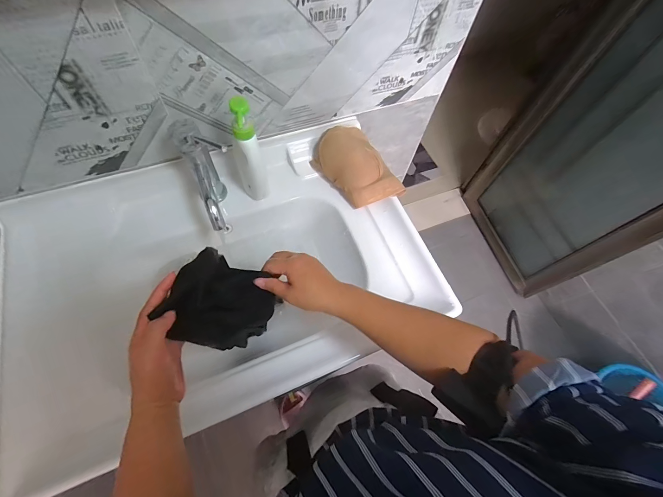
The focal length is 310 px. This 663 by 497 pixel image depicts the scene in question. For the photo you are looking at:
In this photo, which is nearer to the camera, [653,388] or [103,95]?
[103,95]

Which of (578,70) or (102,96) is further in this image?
(578,70)

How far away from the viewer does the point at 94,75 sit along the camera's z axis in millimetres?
433

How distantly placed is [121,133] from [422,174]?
155.5 cm

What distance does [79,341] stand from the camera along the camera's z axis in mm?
532

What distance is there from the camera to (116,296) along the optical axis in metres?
0.596

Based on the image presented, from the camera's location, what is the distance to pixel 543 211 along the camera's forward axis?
1.174 meters

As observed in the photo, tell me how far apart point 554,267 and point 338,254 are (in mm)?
1138

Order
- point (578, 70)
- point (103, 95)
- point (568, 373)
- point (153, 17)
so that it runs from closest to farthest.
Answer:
point (568, 373), point (153, 17), point (103, 95), point (578, 70)

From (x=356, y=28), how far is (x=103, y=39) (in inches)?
14.94

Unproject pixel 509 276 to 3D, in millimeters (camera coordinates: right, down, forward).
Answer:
(878, 136, 1502)

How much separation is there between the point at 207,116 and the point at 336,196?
11.39 inches

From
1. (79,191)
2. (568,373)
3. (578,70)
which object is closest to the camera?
(568,373)

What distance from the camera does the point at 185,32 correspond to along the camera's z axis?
0.431m

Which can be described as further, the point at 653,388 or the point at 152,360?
the point at 653,388

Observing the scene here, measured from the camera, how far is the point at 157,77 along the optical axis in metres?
0.468

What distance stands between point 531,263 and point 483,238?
10.20 inches

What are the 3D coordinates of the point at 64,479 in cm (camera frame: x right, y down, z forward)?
(-39.3, 33.9, 44.9)

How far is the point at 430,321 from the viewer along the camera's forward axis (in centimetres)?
36.2

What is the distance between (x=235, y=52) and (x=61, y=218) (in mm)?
419

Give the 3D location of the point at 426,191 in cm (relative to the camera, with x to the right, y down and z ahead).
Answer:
(55.0, -32.8, 176.1)

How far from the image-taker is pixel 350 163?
24.58 inches

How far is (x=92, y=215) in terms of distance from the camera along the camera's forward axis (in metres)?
0.571
